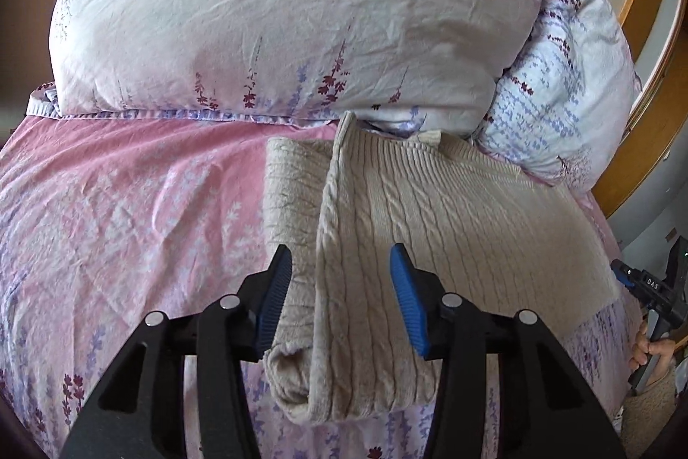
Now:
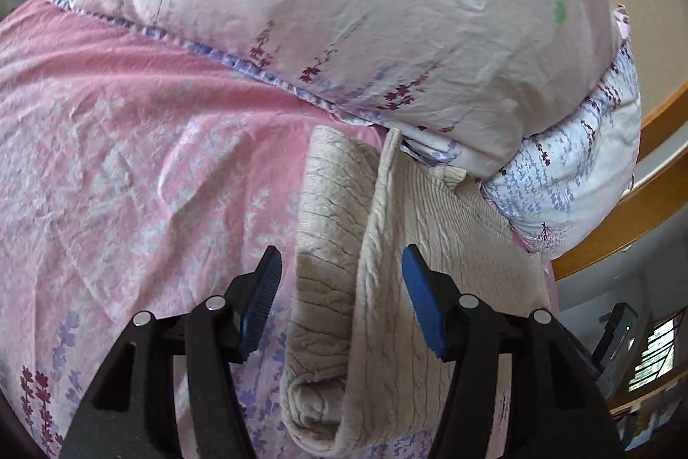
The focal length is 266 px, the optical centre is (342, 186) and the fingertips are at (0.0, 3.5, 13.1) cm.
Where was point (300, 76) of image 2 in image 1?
[244, 104]
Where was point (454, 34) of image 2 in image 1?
[342, 13]
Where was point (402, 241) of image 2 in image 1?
[366, 204]
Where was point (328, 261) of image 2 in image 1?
[286, 242]
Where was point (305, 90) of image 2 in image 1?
[259, 115]
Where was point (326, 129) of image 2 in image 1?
[273, 139]
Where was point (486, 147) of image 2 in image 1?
[446, 100]
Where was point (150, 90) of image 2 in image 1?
[134, 157]
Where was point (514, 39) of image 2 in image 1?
out of view
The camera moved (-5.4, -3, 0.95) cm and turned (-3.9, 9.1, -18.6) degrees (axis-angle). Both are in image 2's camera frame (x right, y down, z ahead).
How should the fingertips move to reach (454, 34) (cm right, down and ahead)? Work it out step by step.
Match in image 1: (342, 13)
Lens distortion: too large to triangulate
Estimated depth ≈ 13.5 cm
Right of the camera ≈ 7.0 cm
Down from the camera ≈ -9.5 cm
From the fingertips = (right, down, depth) - fingertips = (7.0, -9.5, 13.5) - (0.0, 3.5, 13.1) = (7.0, -13.0, 0.4) cm
Is that point where the fingertips would close? no
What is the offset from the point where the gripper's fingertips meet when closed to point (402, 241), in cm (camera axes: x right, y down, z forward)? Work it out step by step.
Match in image 1: (366, 204)
Lens distortion: small
With the camera's turn undone = (366, 204) rotated by (3.9, -9.1, 18.6) degrees = (320, 186)
Parallax in x = 320 - 402 = -82 px
Pixels from centre = 320 - 342 = -22 px
Depth = (focal length × move right - pixels from centre × move ahead) / parallax = (266 × (-5.4) - (-22) × 0.95) / (-82) = (-1436.4 - (-20.9)) / (-82) = -1415.5 / (-82) = 17.3 cm
Right of the camera ≈ 4.0 cm
Down from the camera ≈ 3.7 cm
From the fingertips = (right, down, depth) - fingertips = (4.0, 3.7, 17.3) - (0.0, 3.5, 13.1) = (4.0, 0.2, 4.2) cm
Is that point where the fingertips would close? no
